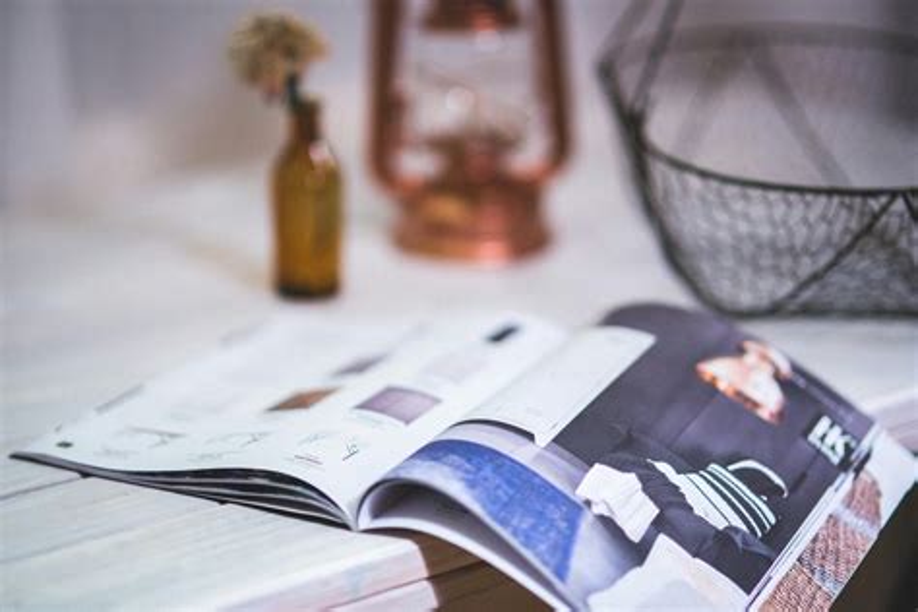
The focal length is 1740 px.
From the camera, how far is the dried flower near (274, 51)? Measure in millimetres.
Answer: 1013 mm or so.
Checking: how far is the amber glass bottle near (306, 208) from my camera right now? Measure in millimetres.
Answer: Looks like 1048 mm.
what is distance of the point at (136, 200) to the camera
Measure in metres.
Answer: Estimated at 1.231 m.
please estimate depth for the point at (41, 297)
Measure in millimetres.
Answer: 1063 mm, roughly.
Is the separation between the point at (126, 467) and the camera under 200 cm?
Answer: Yes.
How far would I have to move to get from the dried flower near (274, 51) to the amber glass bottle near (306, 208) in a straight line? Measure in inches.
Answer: Just about 3.8 in.
